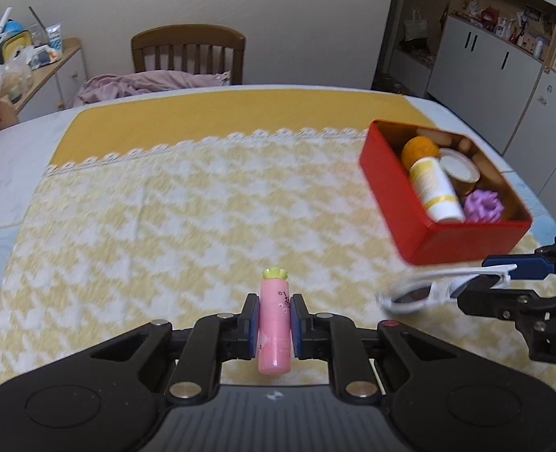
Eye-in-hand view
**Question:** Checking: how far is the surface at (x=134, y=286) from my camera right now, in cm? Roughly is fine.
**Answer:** 24

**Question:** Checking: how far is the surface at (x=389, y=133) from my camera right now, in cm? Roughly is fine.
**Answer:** 37

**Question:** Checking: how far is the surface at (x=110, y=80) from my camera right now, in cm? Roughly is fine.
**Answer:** 79

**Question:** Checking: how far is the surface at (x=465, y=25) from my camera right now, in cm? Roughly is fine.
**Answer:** 166

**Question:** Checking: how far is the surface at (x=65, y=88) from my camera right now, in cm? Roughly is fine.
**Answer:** 71

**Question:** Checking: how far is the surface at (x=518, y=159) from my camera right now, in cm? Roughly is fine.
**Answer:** 159

